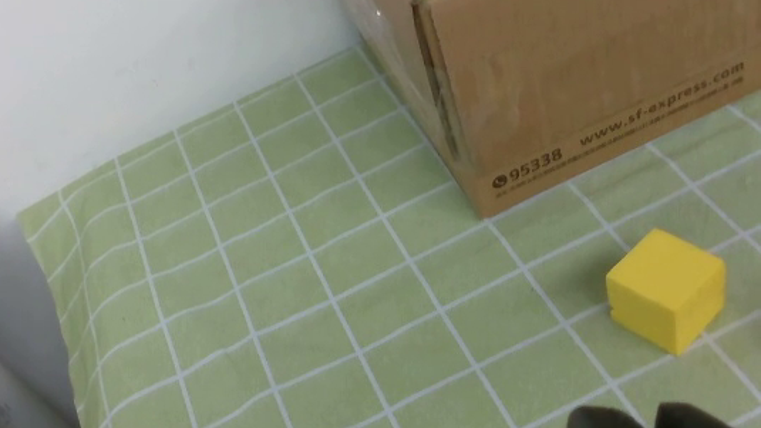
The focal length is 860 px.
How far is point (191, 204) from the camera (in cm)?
58.3
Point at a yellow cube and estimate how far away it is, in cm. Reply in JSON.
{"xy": [664, 290], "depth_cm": 38.3}
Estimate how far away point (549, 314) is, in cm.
43.6
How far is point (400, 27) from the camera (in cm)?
42.1
